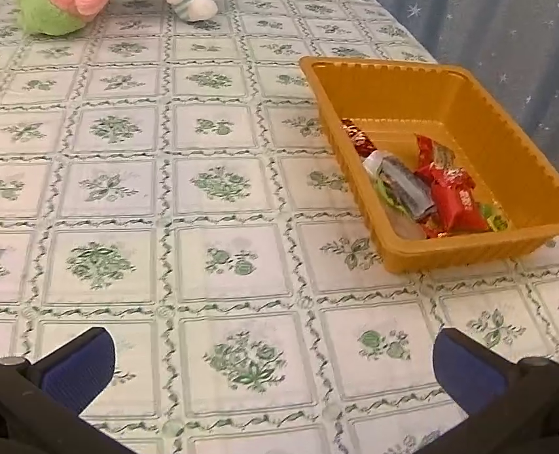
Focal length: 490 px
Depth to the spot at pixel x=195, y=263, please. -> around 37.0 cm
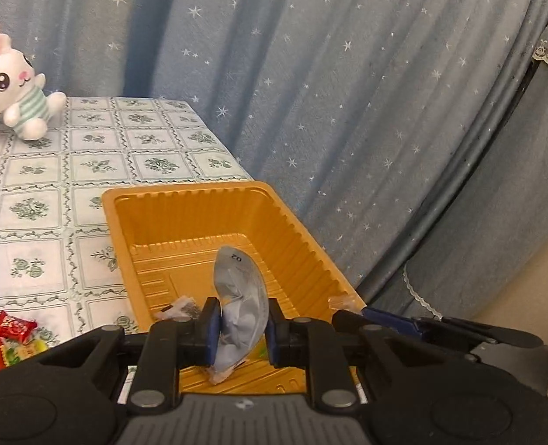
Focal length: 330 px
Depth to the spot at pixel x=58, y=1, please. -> around 48.2 cm
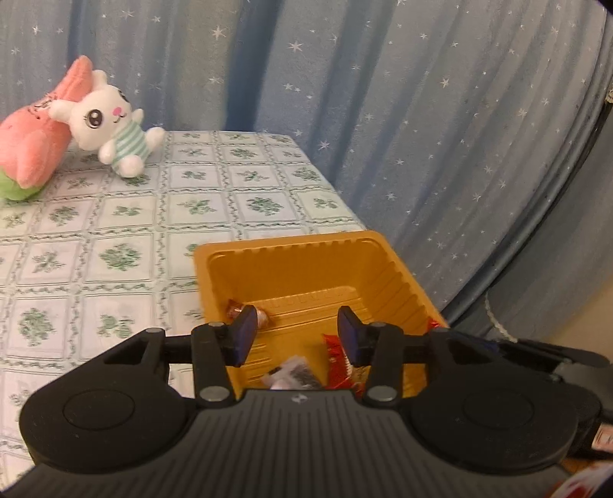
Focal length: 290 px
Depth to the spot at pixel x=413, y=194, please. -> around 79.1 cm
